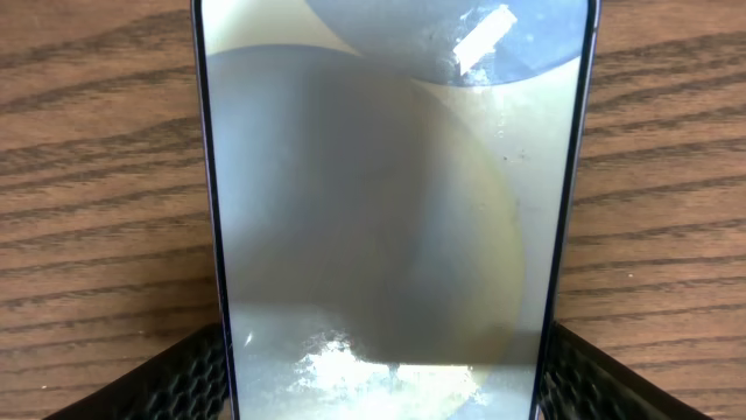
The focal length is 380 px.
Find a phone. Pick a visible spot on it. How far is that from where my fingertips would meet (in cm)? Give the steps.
Where the fingertips would meet: at (370, 344), depth ≈ 9.5 cm
Phone: at (394, 106), depth ≈ 7.9 cm
Ahead = object depth - fingertip depth = 7.9 - 9.5 = -1.6 cm
Right of the fingertips ≈ 0.5 cm
Down from the fingertips ≈ -5.5 cm
Total distance = √(ahead² + right² + down²) = √((-1.6)² + 0.5² + (-5.5)²) = 5.7 cm
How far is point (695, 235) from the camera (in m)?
0.090
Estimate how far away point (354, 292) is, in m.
0.089
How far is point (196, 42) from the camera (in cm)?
7.9
